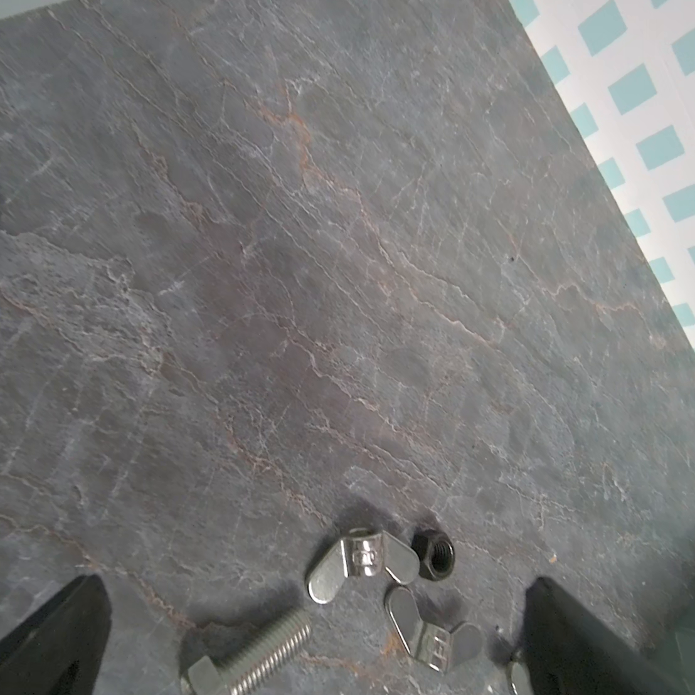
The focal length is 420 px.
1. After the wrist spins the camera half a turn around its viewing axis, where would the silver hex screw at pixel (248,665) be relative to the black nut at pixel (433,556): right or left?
Right.
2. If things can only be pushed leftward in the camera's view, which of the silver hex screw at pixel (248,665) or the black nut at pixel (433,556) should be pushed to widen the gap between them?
The silver hex screw.
